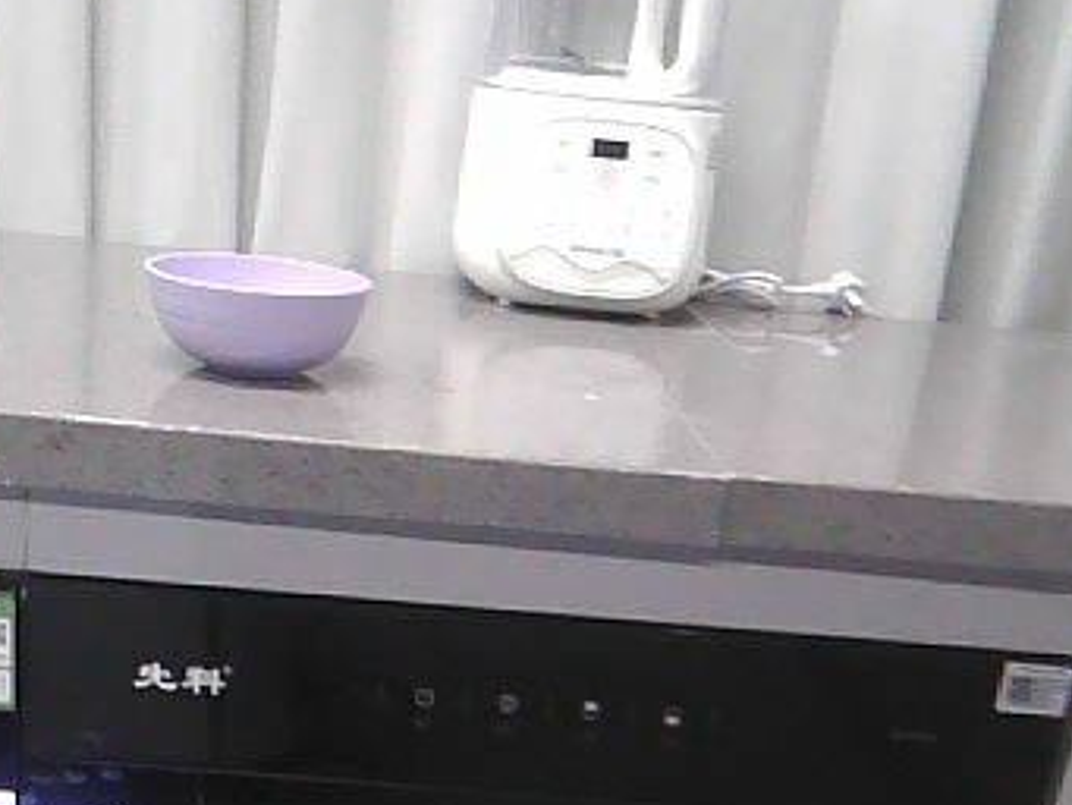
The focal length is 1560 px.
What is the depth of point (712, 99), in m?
1.26
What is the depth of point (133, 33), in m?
1.37
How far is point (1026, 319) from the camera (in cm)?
145.4
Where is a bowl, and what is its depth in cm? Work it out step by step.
Location: (259, 316)
Edge pixels: (158, 314), (359, 314)
Span in pixels = 359 − 158 = 201 px
Real span ≈ 11.7 cm
Depth = focal length × real span ÷ span in pixels = 1560 × 11.7 ÷ 201 = 90.8 cm
